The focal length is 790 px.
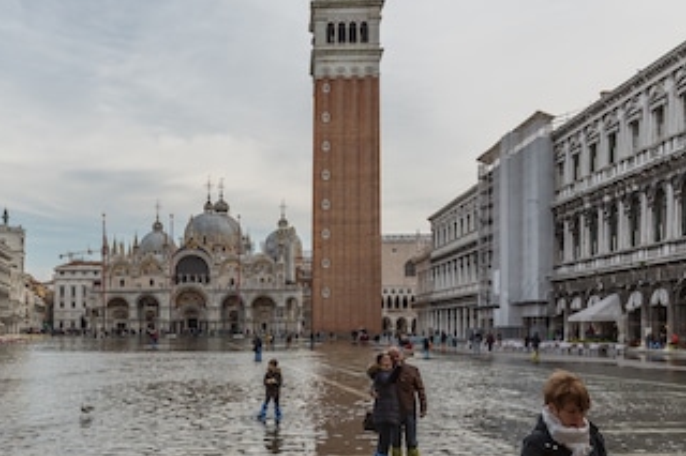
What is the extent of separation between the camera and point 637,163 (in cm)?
4677

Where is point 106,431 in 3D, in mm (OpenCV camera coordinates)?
(-3958, 3406, 12584)

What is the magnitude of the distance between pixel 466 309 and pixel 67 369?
51943 millimetres

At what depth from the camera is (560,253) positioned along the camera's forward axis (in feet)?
189

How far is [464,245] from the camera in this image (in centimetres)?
7836

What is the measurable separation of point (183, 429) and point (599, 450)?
33.1ft

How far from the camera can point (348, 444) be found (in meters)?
11.6

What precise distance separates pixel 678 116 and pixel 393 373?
39018 mm

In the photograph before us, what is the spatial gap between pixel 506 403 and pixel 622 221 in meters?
32.6

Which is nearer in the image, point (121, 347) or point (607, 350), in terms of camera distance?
point (607, 350)

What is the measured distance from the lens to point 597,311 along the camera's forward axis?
45974 mm

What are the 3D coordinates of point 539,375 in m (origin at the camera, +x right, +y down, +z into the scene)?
(6.61, 5.19, 27.91)

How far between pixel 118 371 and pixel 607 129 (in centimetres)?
3454

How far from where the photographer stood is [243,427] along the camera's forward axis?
13327mm

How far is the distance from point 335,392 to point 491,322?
4898cm

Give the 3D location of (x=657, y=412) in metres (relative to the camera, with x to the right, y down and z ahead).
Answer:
(6.16, 3.75, 16.39)

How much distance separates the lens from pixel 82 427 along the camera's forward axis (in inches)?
513

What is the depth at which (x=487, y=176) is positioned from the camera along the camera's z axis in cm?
7106

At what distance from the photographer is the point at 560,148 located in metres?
58.7
